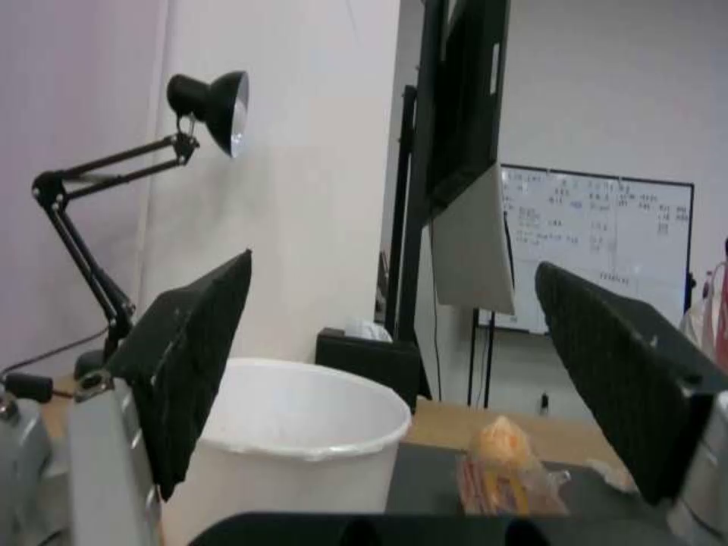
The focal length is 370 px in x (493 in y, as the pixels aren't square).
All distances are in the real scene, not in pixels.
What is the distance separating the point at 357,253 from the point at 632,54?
3201 mm

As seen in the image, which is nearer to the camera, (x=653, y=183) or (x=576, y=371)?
(x=576, y=371)

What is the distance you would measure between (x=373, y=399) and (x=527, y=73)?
3.13 metres

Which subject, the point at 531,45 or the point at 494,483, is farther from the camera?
the point at 531,45

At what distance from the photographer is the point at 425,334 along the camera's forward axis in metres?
2.97

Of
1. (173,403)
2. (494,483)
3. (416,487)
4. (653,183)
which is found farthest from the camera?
(653,183)

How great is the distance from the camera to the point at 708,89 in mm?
2813

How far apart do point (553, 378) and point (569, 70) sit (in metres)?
1.85

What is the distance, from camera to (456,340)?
2.96m

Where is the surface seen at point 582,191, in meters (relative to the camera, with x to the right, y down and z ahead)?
(1.682, -0.481, 2.808)

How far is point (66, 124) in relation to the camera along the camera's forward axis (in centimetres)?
81.5

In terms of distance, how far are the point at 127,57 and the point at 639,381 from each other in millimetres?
1019

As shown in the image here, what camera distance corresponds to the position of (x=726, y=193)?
2.80m

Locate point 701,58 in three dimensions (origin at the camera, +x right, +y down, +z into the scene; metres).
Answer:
(2.608, -1.254, 2.818)

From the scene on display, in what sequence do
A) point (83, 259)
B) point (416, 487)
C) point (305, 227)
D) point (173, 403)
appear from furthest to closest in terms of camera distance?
1. point (305, 227)
2. point (83, 259)
3. point (416, 487)
4. point (173, 403)

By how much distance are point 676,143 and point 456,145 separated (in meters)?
3.00

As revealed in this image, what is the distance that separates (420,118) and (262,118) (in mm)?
406

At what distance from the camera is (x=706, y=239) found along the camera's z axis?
280.7 cm

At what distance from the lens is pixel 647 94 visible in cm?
285.1

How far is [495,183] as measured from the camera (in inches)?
65.68

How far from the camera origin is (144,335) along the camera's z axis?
8.3cm

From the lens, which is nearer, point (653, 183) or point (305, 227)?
point (305, 227)

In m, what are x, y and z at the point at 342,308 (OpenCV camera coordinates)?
(-0.046, 0.056, 0.831)
